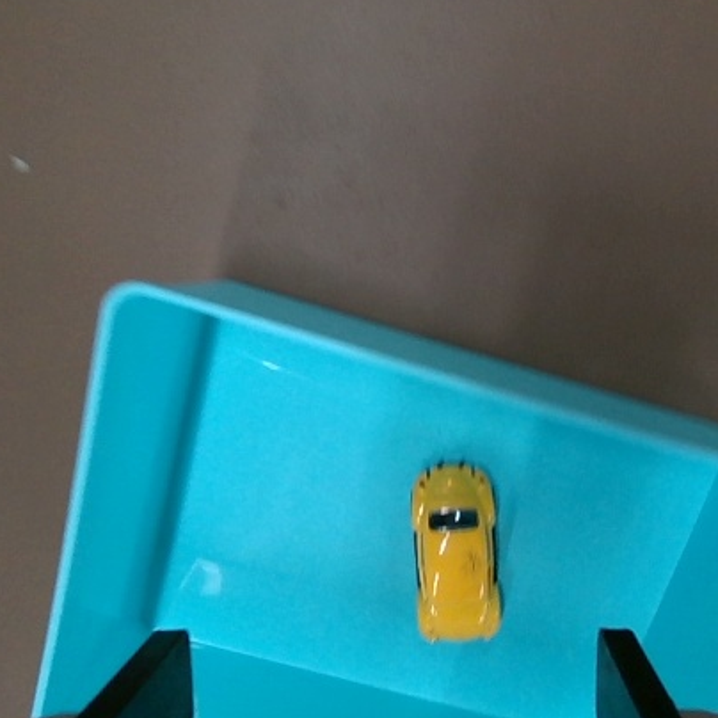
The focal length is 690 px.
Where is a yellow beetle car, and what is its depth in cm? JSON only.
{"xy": [452, 503], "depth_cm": 35.6}
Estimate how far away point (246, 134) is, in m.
0.336
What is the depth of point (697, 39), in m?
0.327
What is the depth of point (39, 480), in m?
0.383
